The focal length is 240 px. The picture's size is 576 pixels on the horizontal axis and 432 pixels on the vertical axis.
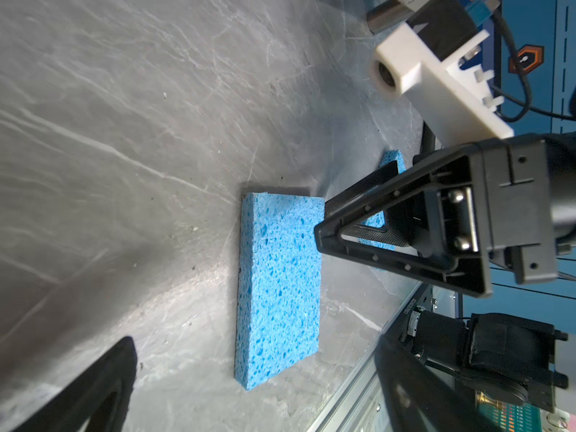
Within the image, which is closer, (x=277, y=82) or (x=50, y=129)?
(x=50, y=129)

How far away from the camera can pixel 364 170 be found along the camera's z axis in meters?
0.282

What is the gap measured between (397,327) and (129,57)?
40.8 centimetres

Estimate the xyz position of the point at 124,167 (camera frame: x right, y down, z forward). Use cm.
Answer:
(-7.9, -2.2, 10.6)

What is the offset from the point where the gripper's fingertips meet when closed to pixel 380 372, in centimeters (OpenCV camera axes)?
(4.8, 0.8, 0.6)

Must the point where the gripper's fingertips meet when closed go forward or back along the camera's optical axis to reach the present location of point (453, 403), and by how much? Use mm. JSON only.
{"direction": "back", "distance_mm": 25}

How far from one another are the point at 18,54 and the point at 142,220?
0.244 ft

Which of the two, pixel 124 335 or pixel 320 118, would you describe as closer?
pixel 124 335

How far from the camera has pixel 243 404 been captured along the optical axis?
0.553ft

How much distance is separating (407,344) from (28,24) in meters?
0.461

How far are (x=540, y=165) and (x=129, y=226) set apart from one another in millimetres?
189

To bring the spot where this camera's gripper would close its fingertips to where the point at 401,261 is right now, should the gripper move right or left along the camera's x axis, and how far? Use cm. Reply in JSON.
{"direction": "right", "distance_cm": 7.4}

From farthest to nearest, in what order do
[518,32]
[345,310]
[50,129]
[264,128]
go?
[518,32], [345,310], [264,128], [50,129]

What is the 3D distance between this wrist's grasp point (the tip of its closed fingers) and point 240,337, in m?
0.071

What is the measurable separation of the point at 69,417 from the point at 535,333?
444 millimetres

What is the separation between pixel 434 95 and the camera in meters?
0.160

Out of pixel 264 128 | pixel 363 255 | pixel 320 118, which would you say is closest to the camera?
pixel 363 255

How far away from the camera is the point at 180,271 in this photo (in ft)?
0.424

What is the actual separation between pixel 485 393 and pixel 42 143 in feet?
1.554

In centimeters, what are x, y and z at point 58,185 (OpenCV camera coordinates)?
(-9.5, -1.2, 8.8)

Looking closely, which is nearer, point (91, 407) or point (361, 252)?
point (91, 407)

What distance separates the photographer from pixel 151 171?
0.116m

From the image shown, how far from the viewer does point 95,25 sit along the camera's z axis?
3.75 inches

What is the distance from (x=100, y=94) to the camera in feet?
0.320

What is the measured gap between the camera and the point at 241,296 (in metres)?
0.159

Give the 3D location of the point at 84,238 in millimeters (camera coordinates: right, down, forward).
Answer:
(-90, 9, 96)

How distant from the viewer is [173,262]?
126 millimetres
